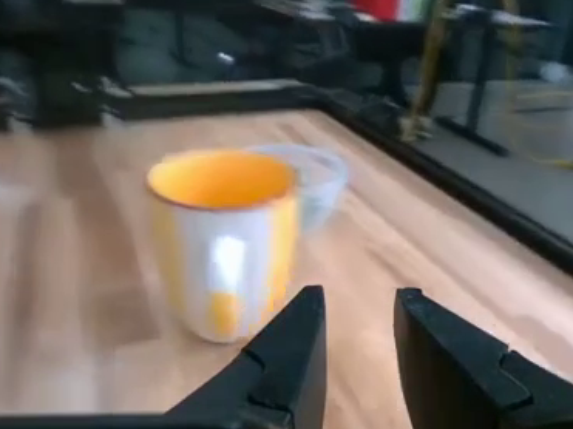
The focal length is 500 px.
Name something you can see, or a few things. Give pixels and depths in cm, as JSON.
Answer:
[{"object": "cup", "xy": [226, 243], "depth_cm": 26.6}]

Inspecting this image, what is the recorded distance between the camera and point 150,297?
1.199 ft

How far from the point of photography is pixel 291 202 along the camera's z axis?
28.1cm

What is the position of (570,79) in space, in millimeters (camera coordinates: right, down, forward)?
(2615, -1245, 4432)

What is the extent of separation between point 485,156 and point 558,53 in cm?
203.9

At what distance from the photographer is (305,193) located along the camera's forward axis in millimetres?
411

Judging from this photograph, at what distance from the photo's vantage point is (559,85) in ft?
14.680

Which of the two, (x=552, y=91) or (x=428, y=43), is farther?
(x=552, y=91)

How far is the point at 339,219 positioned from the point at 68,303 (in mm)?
243

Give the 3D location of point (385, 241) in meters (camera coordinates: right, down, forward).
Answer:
(0.090, 0.024, 0.448)

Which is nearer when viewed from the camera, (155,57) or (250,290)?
(250,290)

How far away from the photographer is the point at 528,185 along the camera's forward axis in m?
2.753

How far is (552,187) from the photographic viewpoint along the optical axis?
9.004 feet

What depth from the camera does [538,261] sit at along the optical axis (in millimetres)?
429

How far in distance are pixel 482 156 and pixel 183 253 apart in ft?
10.438

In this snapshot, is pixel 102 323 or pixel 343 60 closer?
pixel 102 323

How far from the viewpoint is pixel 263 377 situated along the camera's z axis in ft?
0.221

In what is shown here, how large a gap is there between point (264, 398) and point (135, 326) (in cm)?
29.6
